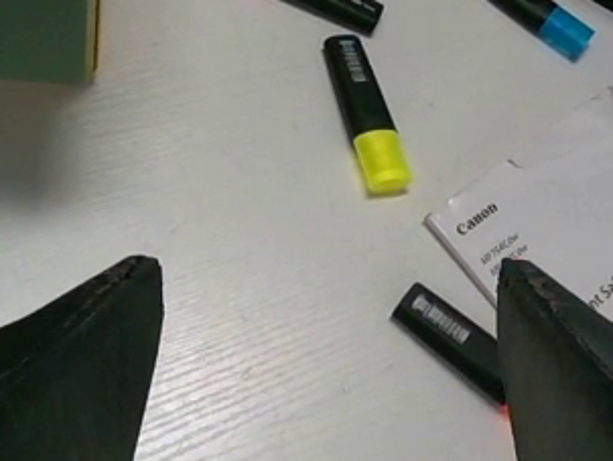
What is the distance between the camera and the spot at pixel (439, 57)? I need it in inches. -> 20.0 in
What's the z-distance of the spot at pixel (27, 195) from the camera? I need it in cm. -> 40.4 cm
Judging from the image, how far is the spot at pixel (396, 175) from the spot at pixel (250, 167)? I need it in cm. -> 8.1 cm
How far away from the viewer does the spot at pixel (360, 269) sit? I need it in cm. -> 42.7 cm
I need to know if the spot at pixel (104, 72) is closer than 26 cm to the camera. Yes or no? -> no
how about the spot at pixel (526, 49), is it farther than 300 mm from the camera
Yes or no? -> yes
